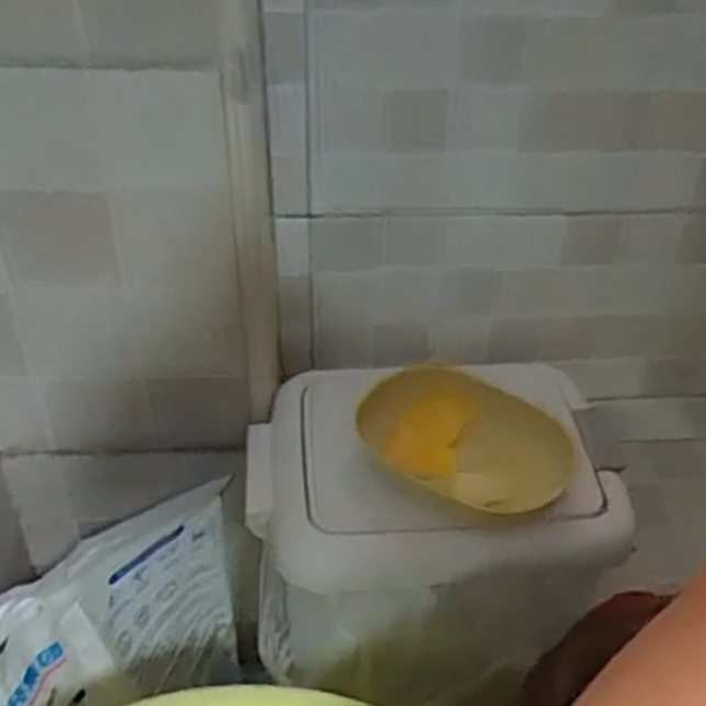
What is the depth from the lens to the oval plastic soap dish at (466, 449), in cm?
59.9
